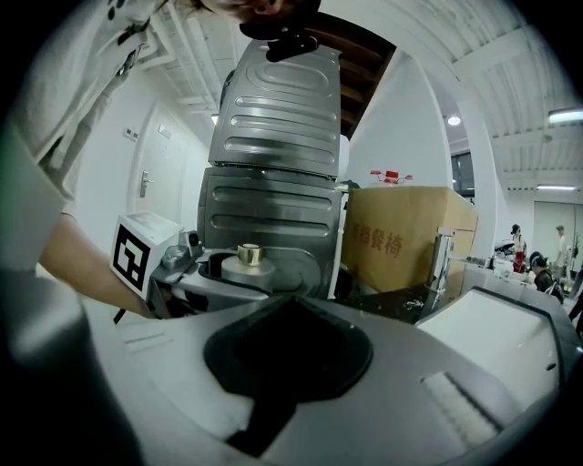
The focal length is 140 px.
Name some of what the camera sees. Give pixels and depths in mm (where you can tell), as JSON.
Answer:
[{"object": "faucet", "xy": [444, 265]}, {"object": "held bottle", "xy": [248, 265], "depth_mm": 149}, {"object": "cardboard box", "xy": [404, 237], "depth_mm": 414}, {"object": "ribbed metal case", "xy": [272, 119], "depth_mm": 407}]

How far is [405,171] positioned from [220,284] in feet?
4.355

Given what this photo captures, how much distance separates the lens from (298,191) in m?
0.457

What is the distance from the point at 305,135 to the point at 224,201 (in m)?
0.366

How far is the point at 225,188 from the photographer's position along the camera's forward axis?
1.353ft

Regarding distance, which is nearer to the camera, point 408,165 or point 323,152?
point 323,152

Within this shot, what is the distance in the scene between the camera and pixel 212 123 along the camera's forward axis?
80.98 inches

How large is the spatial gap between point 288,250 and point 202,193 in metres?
0.352

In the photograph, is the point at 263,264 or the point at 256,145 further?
the point at 256,145

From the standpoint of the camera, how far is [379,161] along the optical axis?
1.139m

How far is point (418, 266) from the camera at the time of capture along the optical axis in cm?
35.4

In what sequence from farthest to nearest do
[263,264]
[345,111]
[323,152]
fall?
1. [345,111]
2. [323,152]
3. [263,264]

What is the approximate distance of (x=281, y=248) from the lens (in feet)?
1.552

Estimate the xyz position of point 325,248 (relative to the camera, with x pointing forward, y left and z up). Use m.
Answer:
(0.503, -0.118, -0.065)

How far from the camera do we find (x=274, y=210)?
0.452 meters

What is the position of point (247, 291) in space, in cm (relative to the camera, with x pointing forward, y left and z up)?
(11.8, 4.3, -5.7)

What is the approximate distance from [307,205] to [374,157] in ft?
4.131

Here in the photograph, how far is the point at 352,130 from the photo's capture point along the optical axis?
56.59 inches
